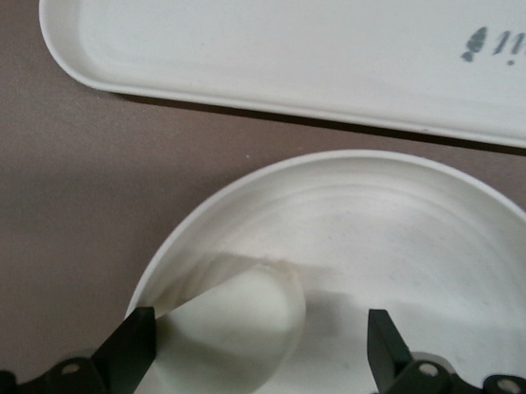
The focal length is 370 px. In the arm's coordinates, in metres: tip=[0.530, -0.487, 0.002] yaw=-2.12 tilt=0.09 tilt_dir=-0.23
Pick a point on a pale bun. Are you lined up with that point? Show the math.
Pale bun: pixel (235, 341)
Going straight down, the gripper lands at: (261, 331)
Error right in the image ≈ -0.007 m
Error up in the image ≈ 0.006 m, ignoring height (the point only appears below the landing spot because of the viewpoint)
Image right, in the arm's axes = (cos(yaw), sin(yaw)) = (cos(-2.12), sin(-2.12)) = (-0.522, -0.853)
Image up, in the arm's axes = (-sin(yaw), cos(yaw)) = (0.853, -0.522)
Move = error right × image right + error up × image up = -0.007 × (-0.522, -0.853) + 0.006 × (0.853, -0.522) = (0.009, 0.003) m
New position = tip + move = (0.530, -0.487) + (0.009, 0.003) = (0.539, -0.484) m
Length of the move = √(0.009² + 0.003²) = 0.009 m
Lined up (within 0.02 m)? 0.009 < 0.02, so yes
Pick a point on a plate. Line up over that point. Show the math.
Plate: pixel (433, 246)
Going straight down, the gripper lands at: (261, 331)
Error right in the image ≈ 0.079 m
Error up in the image ≈ 0.036 m
Image right, in the arm's axes = (cos(yaw), sin(yaw)) = (cos(-2.12), sin(-2.12)) = (-0.522, -0.853)
Image up, in the arm's axes = (-sin(yaw), cos(yaw)) = (0.853, -0.522)
Move = error right × image right + error up × image up = 0.079 × (-0.522, -0.853) + 0.036 × (0.853, -0.522) = (-0.011, -0.086) m
New position = tip + move = (0.530, -0.487) + (-0.011, -0.086) = (0.519, -0.573) m
Length of the move = √((-0.011)² + (-0.086)²) = 0.087 m
Lined up to begin with (within 0.02 m)? 0.087 ≥ 0.02, so no
